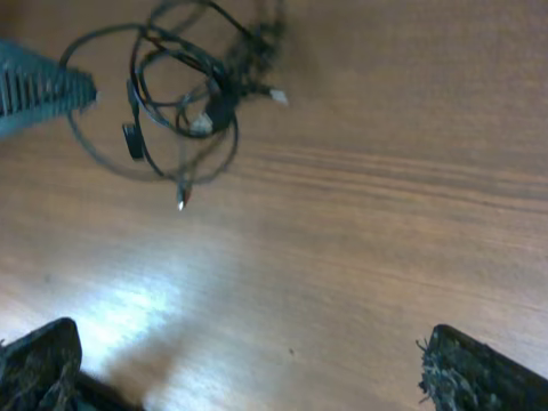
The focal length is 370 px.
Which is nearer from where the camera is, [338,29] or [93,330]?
[338,29]

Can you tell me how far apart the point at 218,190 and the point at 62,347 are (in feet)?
1.094

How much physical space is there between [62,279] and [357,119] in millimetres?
490

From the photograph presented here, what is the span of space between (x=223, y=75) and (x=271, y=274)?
22.4cm

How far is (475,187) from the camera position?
0.299 m

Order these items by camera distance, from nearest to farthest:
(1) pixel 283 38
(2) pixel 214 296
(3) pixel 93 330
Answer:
(1) pixel 283 38 → (2) pixel 214 296 → (3) pixel 93 330

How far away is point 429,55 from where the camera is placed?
1.028 ft

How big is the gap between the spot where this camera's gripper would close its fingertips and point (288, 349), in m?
0.303

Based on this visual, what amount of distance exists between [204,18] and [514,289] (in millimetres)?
406

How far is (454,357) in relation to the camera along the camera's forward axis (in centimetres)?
8.4

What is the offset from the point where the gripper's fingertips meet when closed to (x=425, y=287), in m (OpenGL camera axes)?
(0.131, -0.034, -0.222)

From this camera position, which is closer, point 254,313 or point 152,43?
point 254,313

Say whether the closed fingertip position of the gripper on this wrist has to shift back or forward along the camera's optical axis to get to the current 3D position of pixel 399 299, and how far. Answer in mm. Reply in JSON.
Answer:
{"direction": "forward", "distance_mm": 232}

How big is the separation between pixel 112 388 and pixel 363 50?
1.716ft

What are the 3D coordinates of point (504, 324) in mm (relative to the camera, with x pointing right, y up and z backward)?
(176, -92, -291)

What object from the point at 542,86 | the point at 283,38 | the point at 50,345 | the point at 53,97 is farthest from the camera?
the point at 283,38

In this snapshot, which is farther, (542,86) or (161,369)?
(161,369)

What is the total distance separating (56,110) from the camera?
217 millimetres

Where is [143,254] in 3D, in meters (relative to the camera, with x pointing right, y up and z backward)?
(-0.169, -0.062, -0.469)

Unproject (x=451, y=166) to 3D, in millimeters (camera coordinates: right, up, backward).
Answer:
(144, 32, -307)

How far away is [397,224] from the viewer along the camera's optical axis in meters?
0.326

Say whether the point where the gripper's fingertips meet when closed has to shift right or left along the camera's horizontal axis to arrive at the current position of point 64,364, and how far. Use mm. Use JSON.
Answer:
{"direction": "left", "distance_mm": 45}

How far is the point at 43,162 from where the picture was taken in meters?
0.571

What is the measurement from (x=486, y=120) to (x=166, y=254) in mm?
360

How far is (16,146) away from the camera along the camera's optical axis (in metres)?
0.608

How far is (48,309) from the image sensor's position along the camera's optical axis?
568mm

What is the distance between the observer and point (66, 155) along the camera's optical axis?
0.544 m
